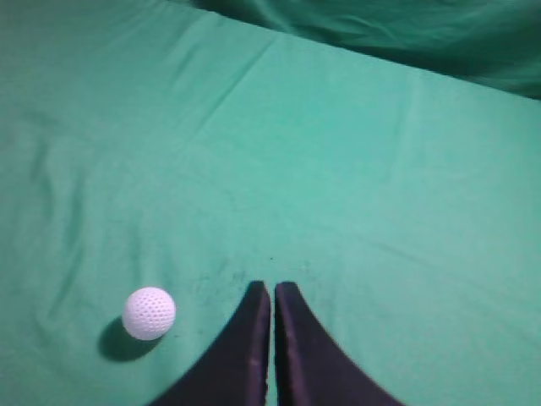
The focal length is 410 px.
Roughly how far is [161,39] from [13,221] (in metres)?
0.366

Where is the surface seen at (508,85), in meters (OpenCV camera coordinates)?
(0.349, -0.151, 0.619)

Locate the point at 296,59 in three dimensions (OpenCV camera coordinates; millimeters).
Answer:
(36, -194, 628)

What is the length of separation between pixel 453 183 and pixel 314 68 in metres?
0.264

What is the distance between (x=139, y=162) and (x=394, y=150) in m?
0.298

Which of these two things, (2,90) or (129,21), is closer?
(2,90)

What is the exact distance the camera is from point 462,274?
0.391 m

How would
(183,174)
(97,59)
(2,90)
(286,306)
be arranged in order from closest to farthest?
1. (286,306)
2. (183,174)
3. (2,90)
4. (97,59)

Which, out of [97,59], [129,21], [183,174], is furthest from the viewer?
[129,21]

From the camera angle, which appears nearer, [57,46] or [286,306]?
[286,306]

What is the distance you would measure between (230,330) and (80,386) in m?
0.276

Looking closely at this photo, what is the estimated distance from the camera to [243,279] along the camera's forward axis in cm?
37.1

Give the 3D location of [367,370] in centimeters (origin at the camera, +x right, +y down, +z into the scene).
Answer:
(7.4, 14.2, 32.6)

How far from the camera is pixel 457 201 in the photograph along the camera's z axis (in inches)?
17.78

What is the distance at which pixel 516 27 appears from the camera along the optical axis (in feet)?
1.895

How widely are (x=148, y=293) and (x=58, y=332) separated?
0.268ft

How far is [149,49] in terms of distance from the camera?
0.621 m

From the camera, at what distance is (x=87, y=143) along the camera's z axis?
47.7 cm

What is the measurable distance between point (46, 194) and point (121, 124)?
0.125m

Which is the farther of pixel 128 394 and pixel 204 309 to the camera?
pixel 204 309

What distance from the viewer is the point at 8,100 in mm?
522

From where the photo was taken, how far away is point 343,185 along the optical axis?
457mm

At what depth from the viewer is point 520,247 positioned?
416mm
